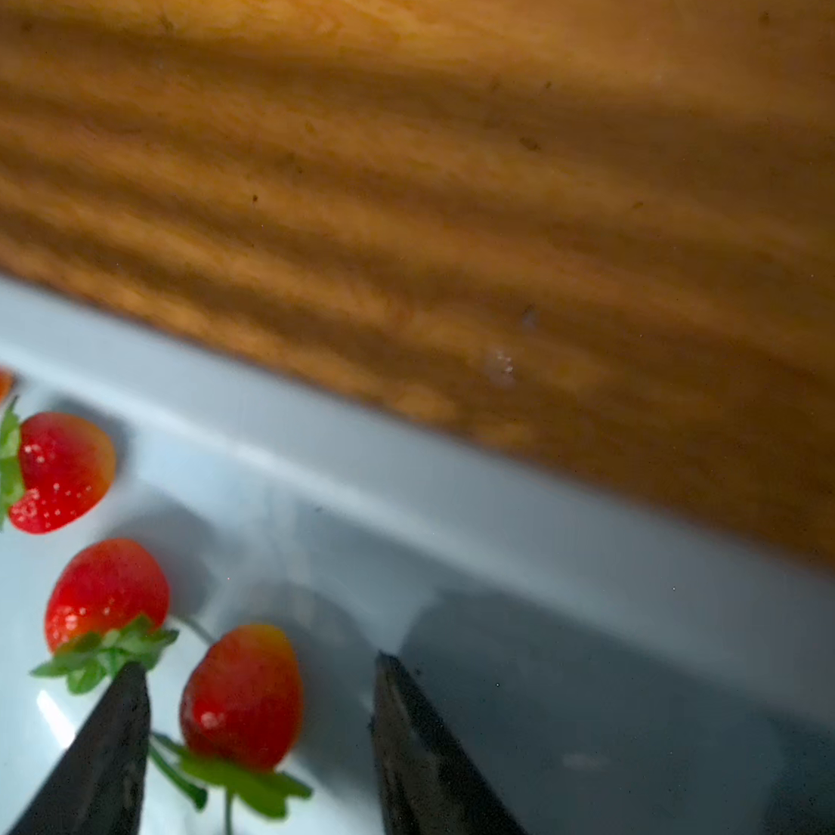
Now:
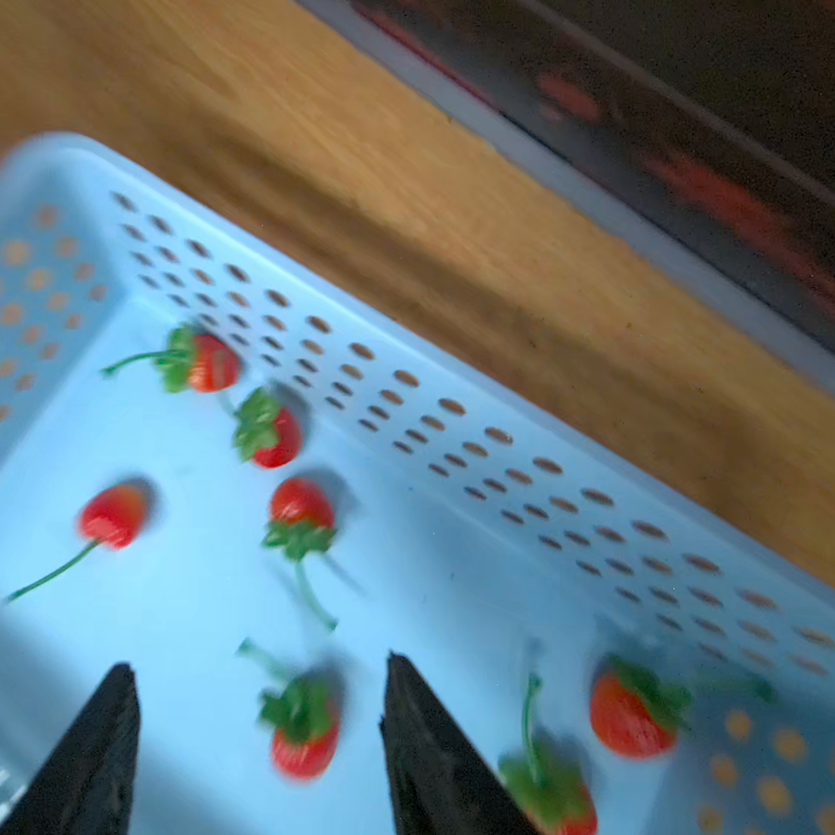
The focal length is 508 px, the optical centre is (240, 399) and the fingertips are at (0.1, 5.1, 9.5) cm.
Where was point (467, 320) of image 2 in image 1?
[388, 146]
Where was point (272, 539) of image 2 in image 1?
[51, 663]
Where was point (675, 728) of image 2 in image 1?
out of view
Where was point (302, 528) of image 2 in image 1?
[89, 642]
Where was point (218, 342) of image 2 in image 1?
out of view
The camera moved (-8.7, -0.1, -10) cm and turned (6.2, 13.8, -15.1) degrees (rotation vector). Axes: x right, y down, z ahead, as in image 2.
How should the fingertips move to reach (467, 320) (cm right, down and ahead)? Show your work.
Same point in image 1: (388, 146)
Lens distortion: small
With the camera's turn undone = (388, 146) rotated by (-6.2, -13.8, 15.1) degrees = (307, 249)
Shift in x = 307 - 467 = -160 px
Pixels from centre = 307 - 240 = 67 px
Depth = (focal length × move right - pixels from centre × move ahead) / shift = (508 × (-8.7) - 67 × (-10)) / (-160) = (-4419.6 - (-670)) / (-160) = -3749.6 / (-160) = 23.4 cm
Right of the camera ≈ 10.5 cm
Down from the camera ≈ -3.4 cm
From the fingertips = (right, down, depth) - fingertips = (10.5, -3.4, 23.4) - (0.1, 5.1, 9.5) = (10.4, -8.5, 13.9) cm
Would the fingertips close on that exact spot? no
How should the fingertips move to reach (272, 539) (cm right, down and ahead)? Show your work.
Same point in image 1: (51, 663)
Lens distortion: small
With the camera's turn undone = (51, 663) rotated by (-6.2, -13.8, 15.1) degrees = (-214, 695)
Shift in x = -214 - 272 = -486 px
Pixels from centre = -214 - 240 = -454 px
Depth = (focal length × move right - pixels from centre × move ahead) / shift = (508 × (-8.7) - (-454) × (-10)) / (-486) = (-4419.6 - 4540) / (-486) = -8959.6 / (-486) = 18.4 cm
Right of the camera ≈ 1.2 cm
Down from the camera ≈ 4.7 cm
From the fingertips = (right, down, depth) - fingertips = (1.2, 4.7, 18.4) - (0.1, 5.1, 9.5) = (1.1, -0.4, 8.9) cm
Would the fingertips close on that exact spot? no
